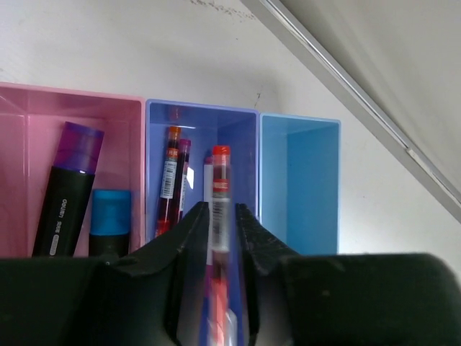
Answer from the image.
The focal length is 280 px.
| the light blue box at column 310, row 187 left-right offset from the gripper axis (inches; positive means right) | +3.0 |
| lateral correction for the pink box at column 29, row 144 | left |
| fingertip-to-purple-capped marker at column 72, row 187 distance (inches) | 4.5 |
| remaining stroke from the gripper tips to the light blue box at column 310, row 187 (inches) | 2.7 |
